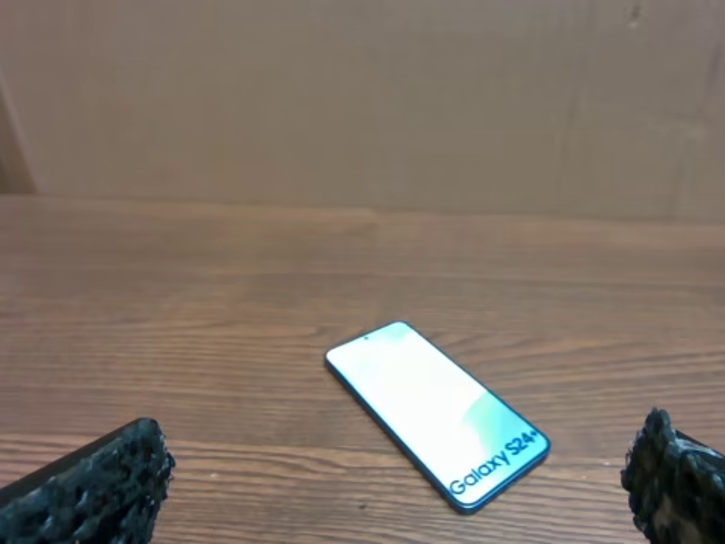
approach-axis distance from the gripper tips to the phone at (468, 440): 15.3 centimeters
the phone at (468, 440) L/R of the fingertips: right
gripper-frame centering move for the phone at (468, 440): 3.8 centimeters right, 15.1 centimeters down
